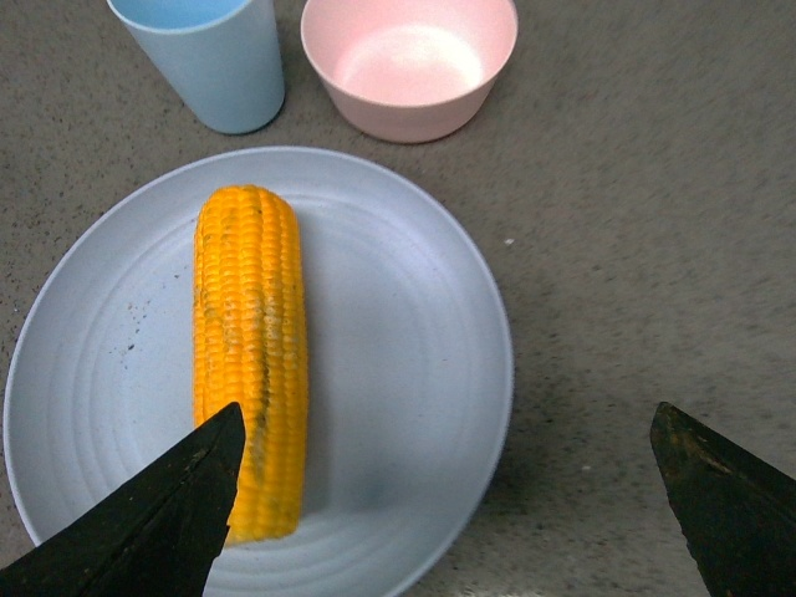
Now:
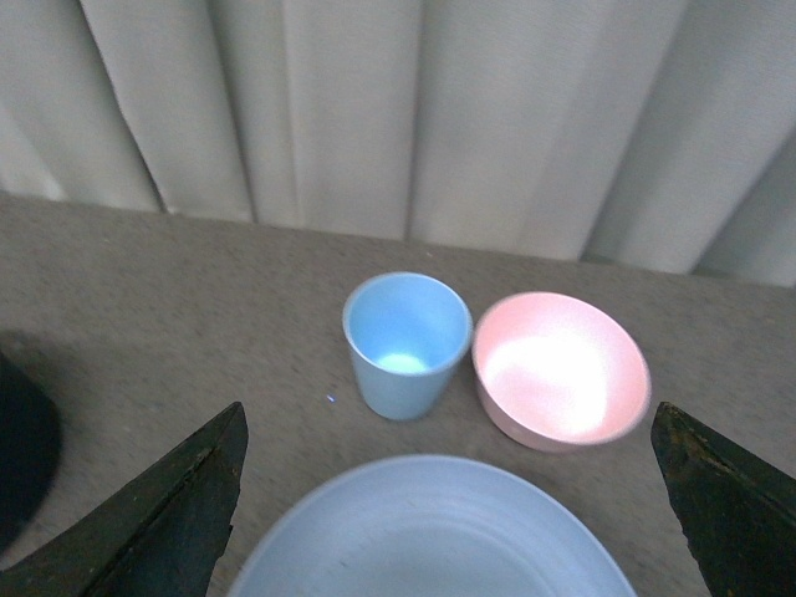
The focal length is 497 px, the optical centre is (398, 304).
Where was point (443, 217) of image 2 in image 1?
out of view
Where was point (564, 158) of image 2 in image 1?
out of view
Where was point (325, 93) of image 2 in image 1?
out of view
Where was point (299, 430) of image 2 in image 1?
[127, 161]
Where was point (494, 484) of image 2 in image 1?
[332, 172]
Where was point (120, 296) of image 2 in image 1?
out of view
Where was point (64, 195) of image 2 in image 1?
out of view
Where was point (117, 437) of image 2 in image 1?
out of view
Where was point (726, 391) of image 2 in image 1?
[636, 58]
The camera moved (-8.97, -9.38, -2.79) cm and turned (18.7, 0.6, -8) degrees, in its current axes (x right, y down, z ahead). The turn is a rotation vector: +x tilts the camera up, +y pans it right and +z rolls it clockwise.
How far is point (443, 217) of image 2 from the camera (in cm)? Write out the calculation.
Same point in image 1: out of view, so can't triangulate
Estimated depth ~ 44.5 cm
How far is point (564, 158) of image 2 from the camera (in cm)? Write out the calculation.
Same point in image 1: out of view, so can't triangulate
Estimated depth ~ 37.5 cm
